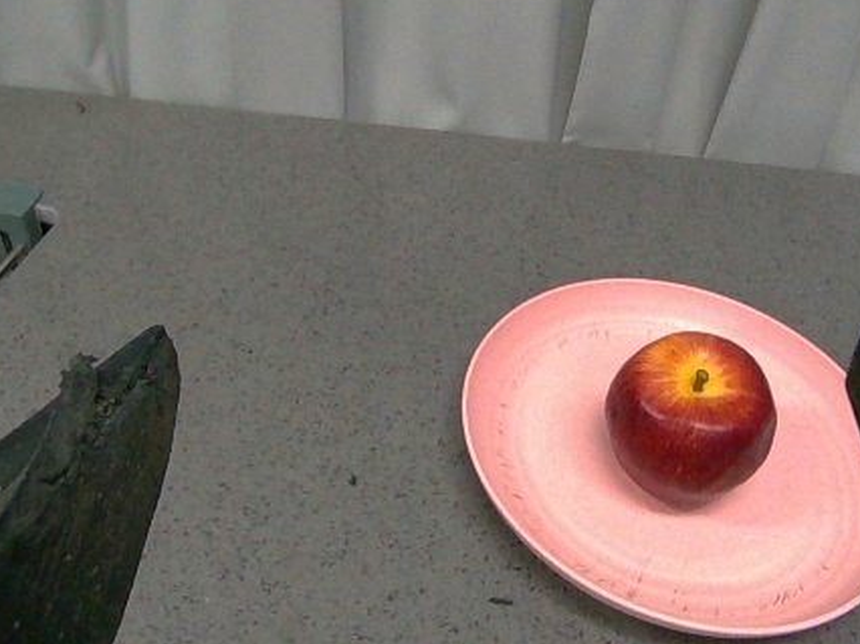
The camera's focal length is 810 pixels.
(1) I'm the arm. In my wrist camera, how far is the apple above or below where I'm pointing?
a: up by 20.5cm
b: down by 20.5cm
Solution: b
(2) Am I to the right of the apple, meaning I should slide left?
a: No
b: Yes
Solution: a
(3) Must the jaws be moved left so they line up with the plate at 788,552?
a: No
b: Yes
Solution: a
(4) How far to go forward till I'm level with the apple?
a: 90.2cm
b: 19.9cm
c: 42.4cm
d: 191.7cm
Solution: b
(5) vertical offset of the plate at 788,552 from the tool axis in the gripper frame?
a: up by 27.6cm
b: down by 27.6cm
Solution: b
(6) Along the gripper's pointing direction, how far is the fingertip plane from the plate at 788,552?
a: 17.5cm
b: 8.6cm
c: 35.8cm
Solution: a
